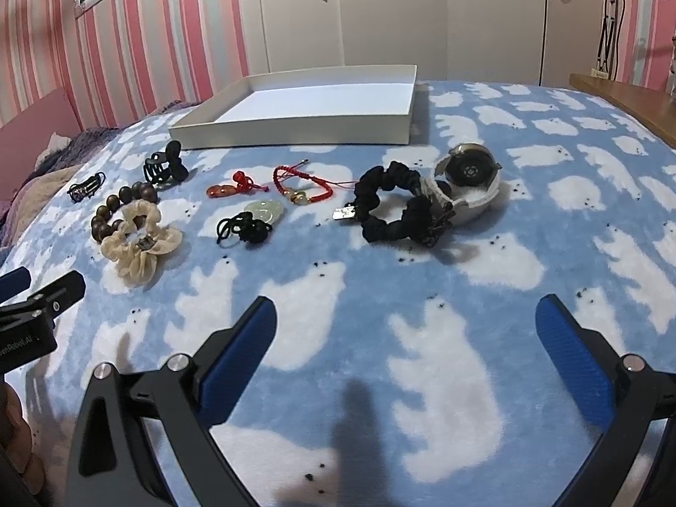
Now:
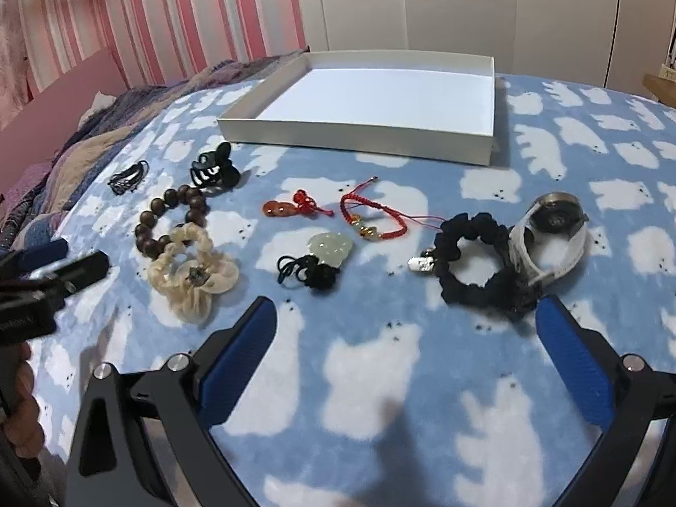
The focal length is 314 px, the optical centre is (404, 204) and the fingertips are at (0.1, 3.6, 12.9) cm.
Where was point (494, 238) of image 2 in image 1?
[407, 181]
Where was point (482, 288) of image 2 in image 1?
[399, 221]
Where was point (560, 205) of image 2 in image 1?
[470, 154]
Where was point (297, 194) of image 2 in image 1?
[236, 175]
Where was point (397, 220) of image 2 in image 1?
[324, 187]
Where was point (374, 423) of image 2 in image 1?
[303, 351]
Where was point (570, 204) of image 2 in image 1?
[480, 152]
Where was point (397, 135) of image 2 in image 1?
[326, 123]
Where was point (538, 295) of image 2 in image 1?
[449, 215]
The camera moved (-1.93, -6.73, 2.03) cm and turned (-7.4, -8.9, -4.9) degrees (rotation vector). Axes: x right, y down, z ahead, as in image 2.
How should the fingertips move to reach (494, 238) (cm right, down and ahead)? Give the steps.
Same point in image 1: (407, 181)
Lens distortion: small
With the camera's turn undone = (407, 181) rotated by (7.4, 8.9, 4.9) degrees = (461, 141)
Parallax in y = 141 - 238 = -97 px
Pixels from centre = 141 - 204 = -63 px
Depth = (focal length * move down - pixels from centre * move ahead) / parallax = (314 * (-6.73) - (-63) * 2.03) / (-97) = (-2113.22 - (-127.89)) / (-97) = -1985.33 / (-97) = 20.5 cm
Right of the camera: about 6.0 cm
Down from the camera: about 2.2 cm
From the fingertips = (right, down, depth) - fingertips = (6.0, 2.2, 20.5) - (0.1, 3.6, 12.9) = (5.9, -1.4, 7.6) cm
Between the fingers? no
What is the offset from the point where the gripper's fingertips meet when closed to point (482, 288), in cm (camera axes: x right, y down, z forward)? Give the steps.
Same point in image 1: (399, 221)
Lens distortion: small
With the camera's turn undone = (399, 221) rotated by (7.4, 8.9, 4.9) degrees = (448, 182)
Parallax in y = 182 - 288 = -106 px
Pixels from centre = 182 - 204 = -22 px
Depth = (focal length * move down - pixels from centre * move ahead) / parallax = (314 * (-6.73) - (-22) * 2.03) / (-106) = (-2113.22 - (-44.66)) / (-106) = -2068.56 / (-106) = 19.5 cm
Right of the camera: about 5.0 cm
Down from the camera: about 5.4 cm
From the fingertips = (right, down, depth) - fingertips = (5.0, 5.4, 19.5) - (0.1, 3.6, 12.9) = (4.9, 1.8, 6.6) cm
Between the fingers? no
